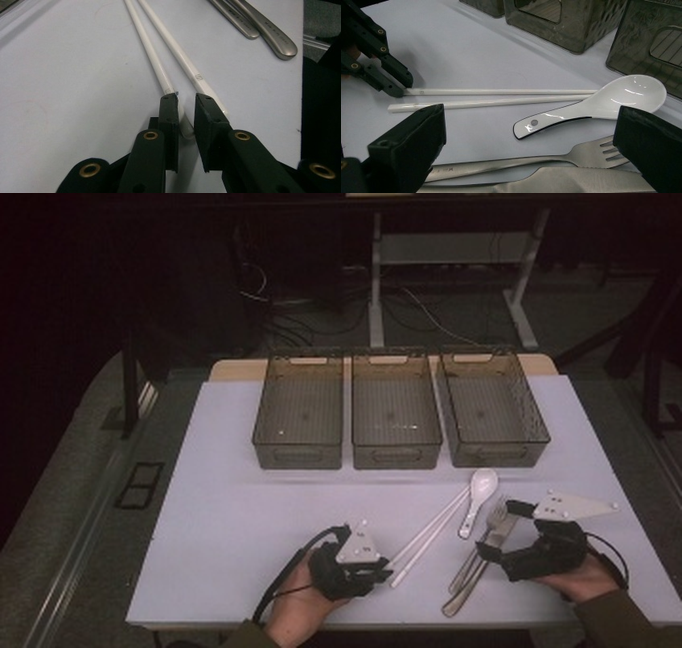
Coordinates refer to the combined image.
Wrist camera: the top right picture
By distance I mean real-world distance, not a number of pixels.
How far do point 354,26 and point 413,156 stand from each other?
20.8 cm

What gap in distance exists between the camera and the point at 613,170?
0.419 ft

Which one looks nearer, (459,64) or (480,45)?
(459,64)

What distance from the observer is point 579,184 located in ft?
0.421

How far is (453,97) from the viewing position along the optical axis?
0.203m

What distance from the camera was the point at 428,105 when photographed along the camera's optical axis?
0.643 ft

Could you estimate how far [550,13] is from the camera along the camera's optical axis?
1.011 ft

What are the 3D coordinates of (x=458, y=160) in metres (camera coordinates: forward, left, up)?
(0.152, 0.046, -0.056)

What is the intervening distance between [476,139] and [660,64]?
7.20 inches

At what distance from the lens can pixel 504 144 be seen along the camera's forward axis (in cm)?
15.6

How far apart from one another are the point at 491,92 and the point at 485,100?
0.012 metres

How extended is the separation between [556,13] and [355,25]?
10.93 inches

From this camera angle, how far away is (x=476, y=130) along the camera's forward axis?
17.0cm

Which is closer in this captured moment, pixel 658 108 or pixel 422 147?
pixel 422 147

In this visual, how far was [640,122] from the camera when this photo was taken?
7.3cm

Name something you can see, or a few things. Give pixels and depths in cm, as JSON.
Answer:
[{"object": "spoon", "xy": [598, 105], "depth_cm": 16.8}]

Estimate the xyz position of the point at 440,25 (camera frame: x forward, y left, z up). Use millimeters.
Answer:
(327, 133, 135)

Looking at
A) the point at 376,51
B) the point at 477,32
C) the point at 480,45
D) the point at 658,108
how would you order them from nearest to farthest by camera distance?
1. the point at 658,108
2. the point at 376,51
3. the point at 480,45
4. the point at 477,32
